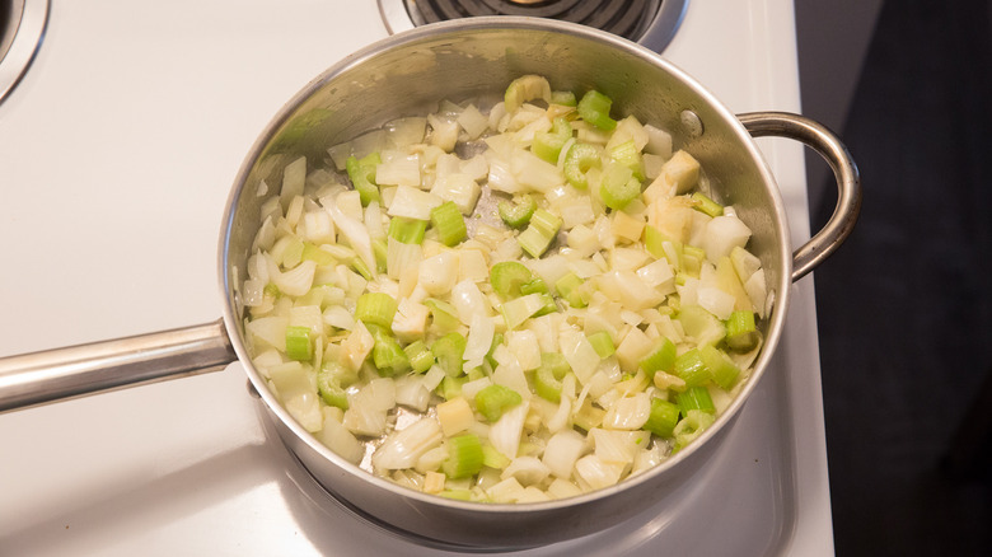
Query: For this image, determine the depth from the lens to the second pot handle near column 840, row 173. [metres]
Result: Approx. 0.565 m.
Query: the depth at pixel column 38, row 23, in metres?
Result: Approx. 0.641 m.
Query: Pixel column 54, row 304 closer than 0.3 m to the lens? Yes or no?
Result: No.
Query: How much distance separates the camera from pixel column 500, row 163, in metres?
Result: Approx. 0.658 m.
